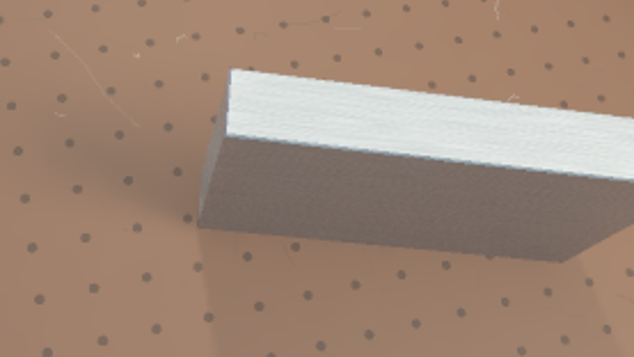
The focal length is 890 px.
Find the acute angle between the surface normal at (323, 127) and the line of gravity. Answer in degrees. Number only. 0
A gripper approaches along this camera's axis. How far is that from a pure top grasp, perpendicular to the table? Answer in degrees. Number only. 23
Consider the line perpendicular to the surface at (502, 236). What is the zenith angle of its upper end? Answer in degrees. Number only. 90
